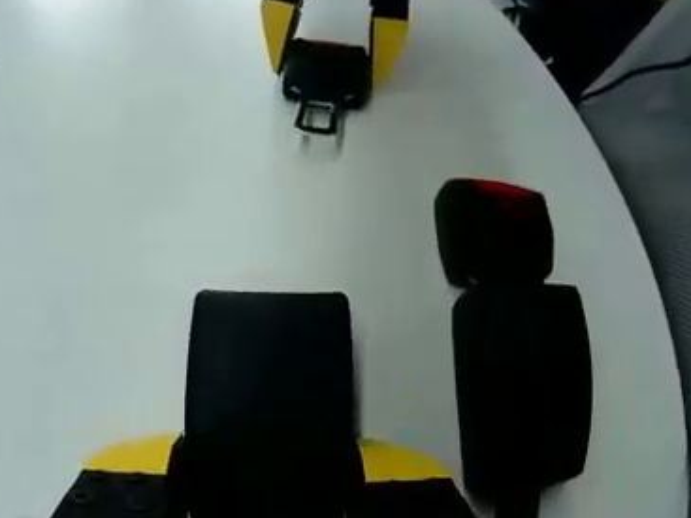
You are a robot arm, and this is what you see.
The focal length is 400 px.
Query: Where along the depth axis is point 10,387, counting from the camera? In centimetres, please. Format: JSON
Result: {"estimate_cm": 11.3}
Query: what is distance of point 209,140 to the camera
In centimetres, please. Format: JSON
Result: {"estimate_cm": 19.9}
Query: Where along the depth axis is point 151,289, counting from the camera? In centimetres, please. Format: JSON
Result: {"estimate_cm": 15.0}
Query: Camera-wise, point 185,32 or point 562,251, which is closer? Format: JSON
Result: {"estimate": "point 562,251"}
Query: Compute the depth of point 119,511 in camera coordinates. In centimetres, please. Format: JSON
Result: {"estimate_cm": 5.9}
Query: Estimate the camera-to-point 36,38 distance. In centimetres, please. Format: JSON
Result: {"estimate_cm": 25.2}
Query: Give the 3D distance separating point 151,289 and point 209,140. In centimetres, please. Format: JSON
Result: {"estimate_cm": 9.2}
